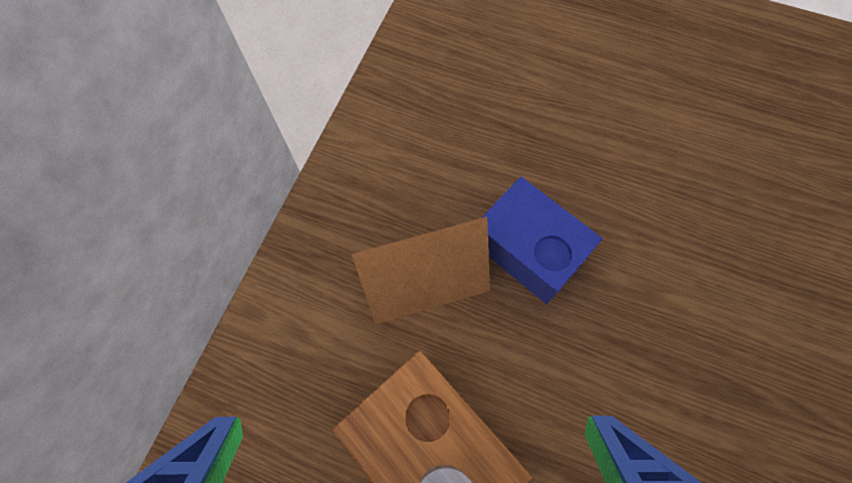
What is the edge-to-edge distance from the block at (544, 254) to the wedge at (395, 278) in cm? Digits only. 0.4
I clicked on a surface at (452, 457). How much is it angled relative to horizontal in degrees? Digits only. 0
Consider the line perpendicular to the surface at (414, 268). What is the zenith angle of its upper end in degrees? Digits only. 67
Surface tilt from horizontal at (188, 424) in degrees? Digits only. 0
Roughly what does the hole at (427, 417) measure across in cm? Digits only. 2.6
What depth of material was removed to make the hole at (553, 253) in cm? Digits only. 0.5
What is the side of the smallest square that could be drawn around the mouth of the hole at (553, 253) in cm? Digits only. 2.4
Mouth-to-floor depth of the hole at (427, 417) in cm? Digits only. 1.1
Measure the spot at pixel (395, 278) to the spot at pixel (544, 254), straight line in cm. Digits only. 9.6
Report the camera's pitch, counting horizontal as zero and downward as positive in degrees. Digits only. 69
